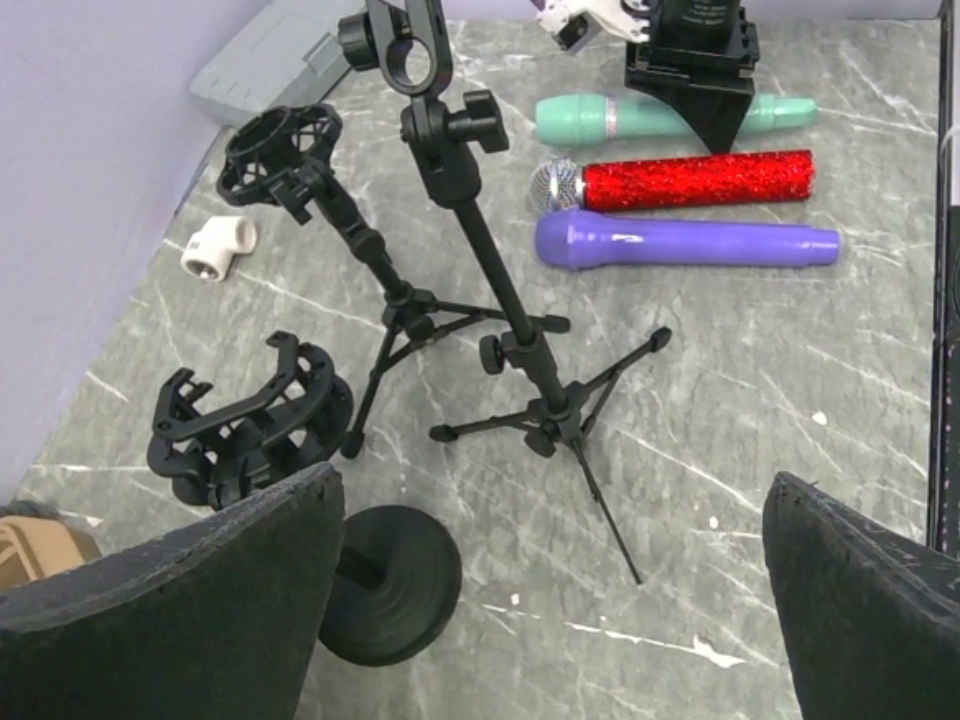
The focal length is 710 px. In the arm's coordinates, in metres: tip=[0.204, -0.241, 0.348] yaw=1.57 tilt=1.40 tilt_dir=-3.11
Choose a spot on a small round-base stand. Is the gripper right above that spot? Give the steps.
Small round-base stand: pixel (397, 580)
Spot straight below the gripper: (676, 690)
Offset right in the picture ~ -0.182 m
Offset up in the picture ~ 0.070 m
Picture right, in the arm's axes = (cos(yaw), sin(yaw)) = (cos(1.57), sin(1.57)) = (0.001, 1.000)
Picture up, in the arm's axes = (-sin(yaw), cos(yaw)) = (-1.000, 0.001)
Move = offset right * picture right + offset up * picture up = -0.182 * (0.001, 1.000) + 0.070 * (-1.000, 0.001) = (-0.070, -0.182) m
Goal = tip + move = (0.204, -0.241) + (-0.070, -0.182) = (0.134, -0.423) m
Distance to move = sqrt((-0.070)**2 + (-0.182)**2) = 0.195 m
Lined up (within 0.02 m)? 0.195 >= 0.02, so no
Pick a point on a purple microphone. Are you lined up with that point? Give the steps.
Purple microphone: pixel (587, 239)
Spot straight below the gripper: (676, 690)
Offset right in the picture ~ -0.048 m
Offset up in the picture ~ 0.325 m
Picture right, in the arm's axes = (cos(yaw), sin(yaw)) = (cos(1.57), sin(1.57)) = (0.001, 1.000)
Picture up, in the arm's axes = (-sin(yaw), cos(yaw)) = (-1.000, 0.001)
Move = offset right * picture right + offset up * picture up = -0.048 * (0.001, 1.000) + 0.325 * (-1.000, 0.001) = (-0.325, -0.048) m
Goal = tip + move = (0.204, -0.241) + (-0.325, -0.048) = (-0.121, -0.289) m
Distance to move = sqrt((-0.325)**2 + (-0.048)**2) = 0.329 m
Lined up (within 0.02 m)? 0.329 >= 0.02, so no
